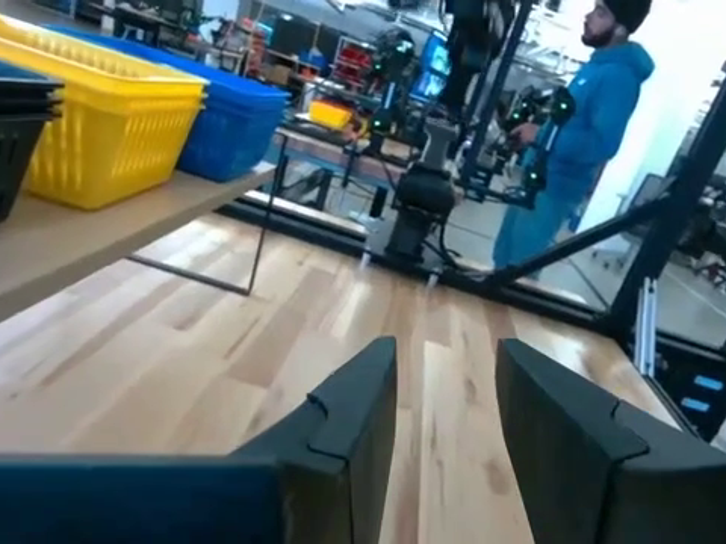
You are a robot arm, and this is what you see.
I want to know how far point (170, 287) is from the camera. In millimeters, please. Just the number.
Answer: 534
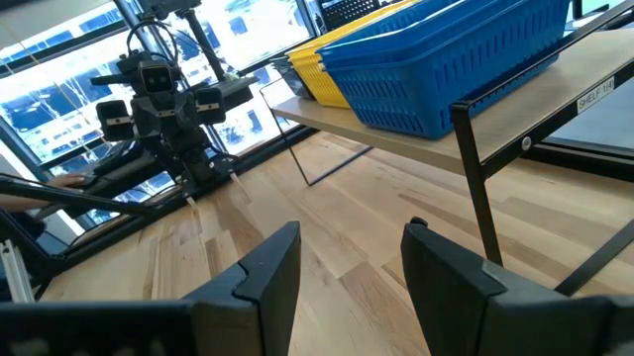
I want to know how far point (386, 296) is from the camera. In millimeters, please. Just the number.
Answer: 300
